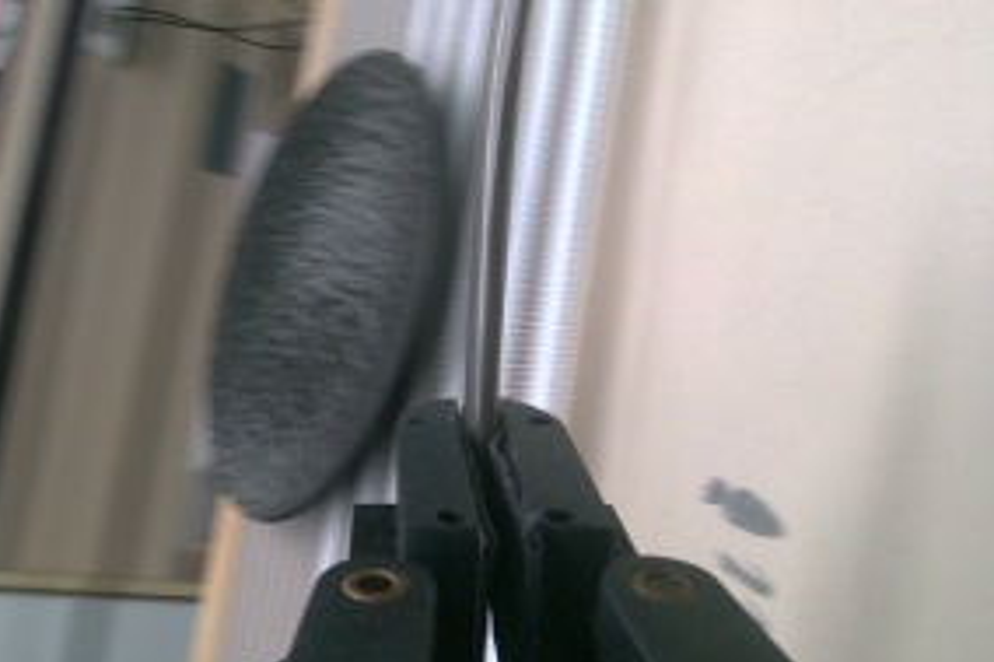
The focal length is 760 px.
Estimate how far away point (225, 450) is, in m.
0.38
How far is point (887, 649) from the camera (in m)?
0.14
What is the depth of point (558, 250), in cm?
23.3
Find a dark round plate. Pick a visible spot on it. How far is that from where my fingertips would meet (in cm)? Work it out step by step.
Where the fingertips would meet: pixel (462, 469), depth ≈ 11.4 cm
Dark round plate: pixel (327, 281), depth ≈ 34.6 cm
Forward = object depth − fingertip depth = 34.6 − 11.4 = 23.2 cm
Right of the fingertips ≈ -4.1 cm
Down from the fingertips ≈ -7.0 cm
Straight-line distance = √(forward² + right² + down²) = √(23.2² + (-4.1)² + (-7.0)²) = 24.6 cm
